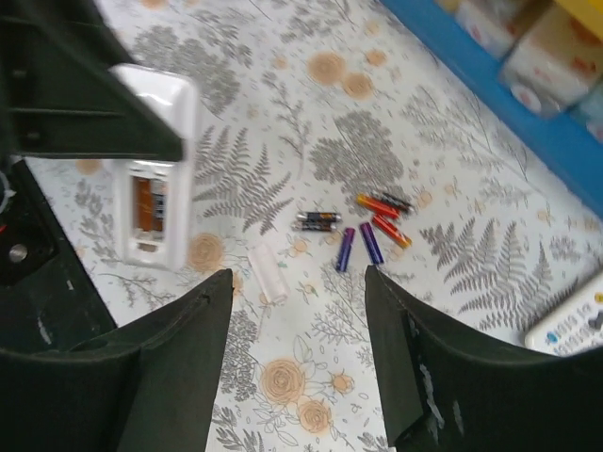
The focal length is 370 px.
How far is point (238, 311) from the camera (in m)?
0.36
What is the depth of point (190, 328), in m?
0.09
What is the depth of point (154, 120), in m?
0.20
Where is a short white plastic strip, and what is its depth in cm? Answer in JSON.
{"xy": [266, 273], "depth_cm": 36.4}
